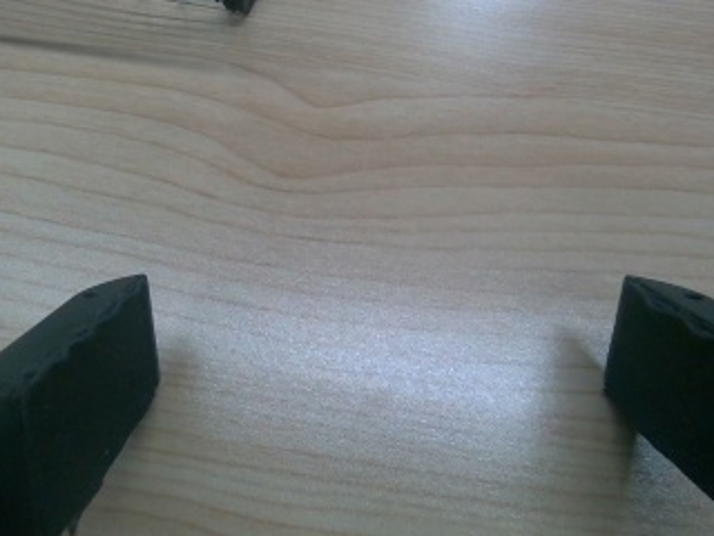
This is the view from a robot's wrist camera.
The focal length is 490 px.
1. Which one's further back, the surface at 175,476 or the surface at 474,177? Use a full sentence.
Of the surface at 175,476 and the surface at 474,177, the one farther from the camera is the surface at 474,177.
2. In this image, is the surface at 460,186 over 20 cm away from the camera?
No
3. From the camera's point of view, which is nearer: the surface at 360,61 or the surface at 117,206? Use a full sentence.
Of the surface at 360,61 and the surface at 117,206, the one in front from the camera's view is the surface at 117,206.
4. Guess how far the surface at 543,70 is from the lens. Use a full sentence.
From where the picture was taken, the surface at 543,70 is about 14.1 cm away.
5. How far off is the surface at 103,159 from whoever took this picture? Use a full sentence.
The distance from the camera to the surface at 103,159 comes out to 12.4 cm.
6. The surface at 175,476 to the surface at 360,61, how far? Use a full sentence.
distance from the surface at 175,476 to the surface at 360,61 is roughly 11.7 cm
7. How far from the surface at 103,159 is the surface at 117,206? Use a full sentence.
The straight-line distance between the surface at 117,206 and the surface at 103,159 is 1.6 cm.
